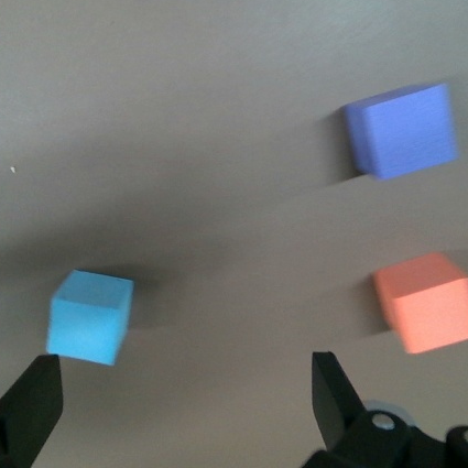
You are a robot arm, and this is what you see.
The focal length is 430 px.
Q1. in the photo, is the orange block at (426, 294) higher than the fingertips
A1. yes

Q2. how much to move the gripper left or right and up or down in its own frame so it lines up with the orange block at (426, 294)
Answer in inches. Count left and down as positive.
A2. [-7.7, 1.6]

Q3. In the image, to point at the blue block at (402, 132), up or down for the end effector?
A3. up

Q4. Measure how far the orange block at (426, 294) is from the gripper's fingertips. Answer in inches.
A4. 11.1

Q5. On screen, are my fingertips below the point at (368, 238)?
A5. yes

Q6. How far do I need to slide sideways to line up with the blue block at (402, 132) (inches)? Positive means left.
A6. -6.1

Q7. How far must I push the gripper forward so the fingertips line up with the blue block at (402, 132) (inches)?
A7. 6.7

